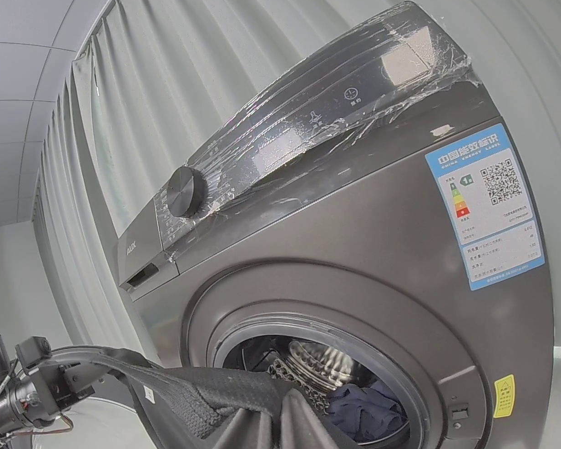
- the camera and the point at <149, 194> more than 190 centimeters apart?
- No.
- Depth reading at the point at <133, 286>? No need to be exact.
- Approx. 38 centimeters.
- Depth estimate for the drum at <306, 363>, please. No need to be exact.
- Approx. 58 centimeters.
